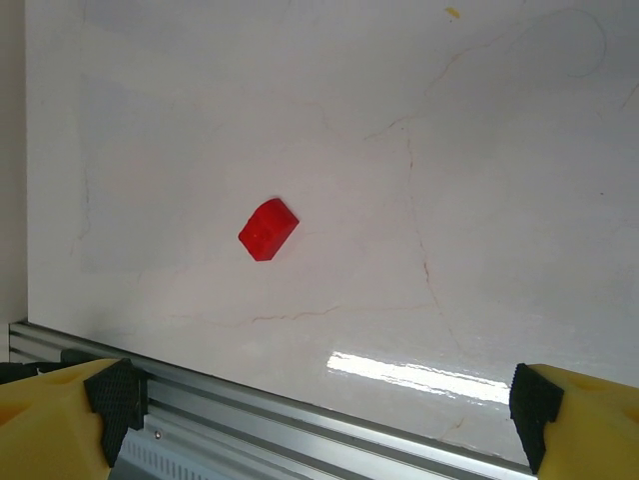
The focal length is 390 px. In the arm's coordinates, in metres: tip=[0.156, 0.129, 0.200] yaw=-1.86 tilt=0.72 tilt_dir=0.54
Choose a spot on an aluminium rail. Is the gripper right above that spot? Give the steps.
Aluminium rail: pixel (300, 421)
Where the gripper would land: (482, 291)
Gap right in the image ≈ -0.148 m
Gap up in the image ≈ -0.126 m
Image right, in the arm's axes = (cos(yaw), sin(yaw)) = (cos(-1.86), sin(-1.86)) = (-0.285, -0.958)
Image up, in the arm's axes = (-sin(yaw), cos(yaw)) = (0.958, -0.285)
Move = gap right · image right + gap up · image up = -0.148 · (-0.285, -0.958) + (-0.126) · (0.958, -0.285) = (-0.079, 0.178) m
Target = tip + move = (0.156, 0.129) + (-0.079, 0.178) = (0.077, 0.307) m
Length of the move = √((-0.079)² + 0.178²) = 0.195 m
Lined up (within 0.02 m)? 0.195 ≥ 0.02, so no
